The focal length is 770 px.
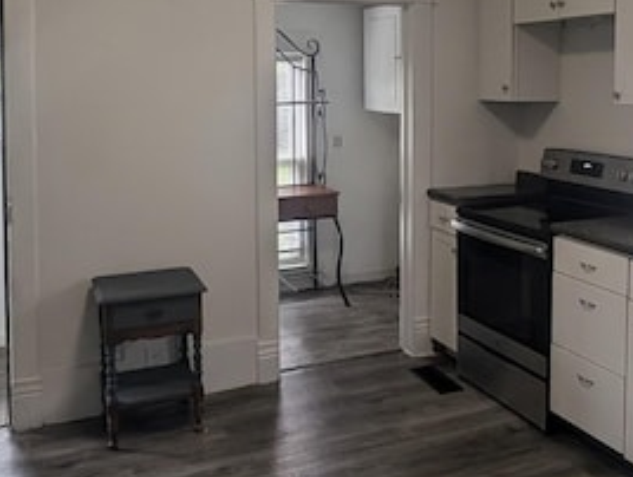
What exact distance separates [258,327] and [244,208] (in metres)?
0.63

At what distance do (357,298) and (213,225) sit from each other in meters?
2.05

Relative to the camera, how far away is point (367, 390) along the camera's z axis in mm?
4062

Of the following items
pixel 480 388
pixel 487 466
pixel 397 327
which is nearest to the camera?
pixel 487 466

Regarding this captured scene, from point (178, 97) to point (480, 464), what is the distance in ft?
7.08

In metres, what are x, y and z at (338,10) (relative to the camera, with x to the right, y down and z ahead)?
(0.18, -1.79, 5.84)

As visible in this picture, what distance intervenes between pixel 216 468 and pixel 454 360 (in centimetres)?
154

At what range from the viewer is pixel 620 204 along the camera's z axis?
3.62 meters

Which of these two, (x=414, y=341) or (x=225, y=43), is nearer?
(x=225, y=43)

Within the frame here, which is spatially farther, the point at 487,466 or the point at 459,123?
the point at 459,123

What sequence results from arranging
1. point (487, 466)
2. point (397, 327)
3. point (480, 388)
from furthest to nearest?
point (397, 327) > point (480, 388) > point (487, 466)

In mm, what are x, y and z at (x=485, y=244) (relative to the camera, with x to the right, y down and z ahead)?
(855, 21, 3826)

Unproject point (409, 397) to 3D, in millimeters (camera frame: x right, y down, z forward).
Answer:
(482, 775, 3954)

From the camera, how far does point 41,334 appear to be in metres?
3.78

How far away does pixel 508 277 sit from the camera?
367 cm

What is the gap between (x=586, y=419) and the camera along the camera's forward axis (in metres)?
3.27

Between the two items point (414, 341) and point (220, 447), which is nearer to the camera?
point (220, 447)

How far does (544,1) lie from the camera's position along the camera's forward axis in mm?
3727

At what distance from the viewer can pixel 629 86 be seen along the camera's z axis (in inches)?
128

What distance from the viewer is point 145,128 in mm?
3751

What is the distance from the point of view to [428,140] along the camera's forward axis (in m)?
4.30

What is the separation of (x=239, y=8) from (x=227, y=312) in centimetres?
154

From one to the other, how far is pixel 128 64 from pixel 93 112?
272mm
